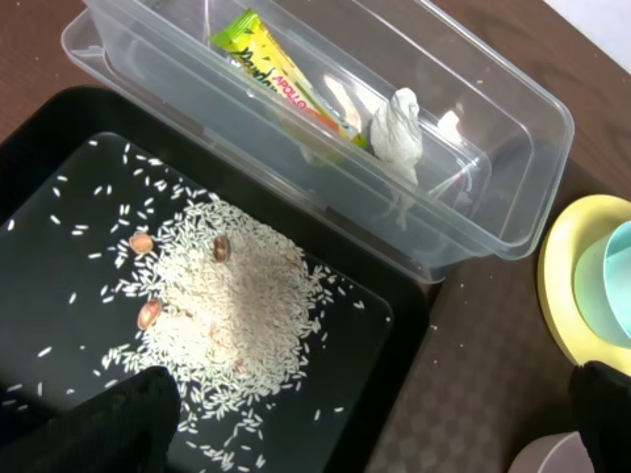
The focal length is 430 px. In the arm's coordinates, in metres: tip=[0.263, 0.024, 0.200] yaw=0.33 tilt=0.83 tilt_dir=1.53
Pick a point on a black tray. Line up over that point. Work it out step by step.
Black tray: at (45, 151)
Going straight down, the gripper lands at: (253, 375)
Offset right in the picture ≈ -0.137 m
Offset up in the picture ≈ 0.130 m
Picture right, in the arm's axes = (cos(yaw), sin(yaw)) = (cos(0.33), sin(0.33)) = (0.946, 0.324)
Picture up, in the arm's axes = (-sin(yaw), cos(yaw)) = (-0.324, 0.946)
Move = offset right × picture right + offset up × picture up = -0.137 × (0.946, 0.324) + 0.130 × (-0.324, 0.946) = (-0.172, 0.079) m
Target = tip + move = (0.263, 0.024) + (-0.172, 0.079) = (0.091, 0.103) m
Length of the move = √((-0.172)² + 0.079²) = 0.189 m
Lined up before moving (within 0.02 m)? 0.189 ≥ 0.02, so no
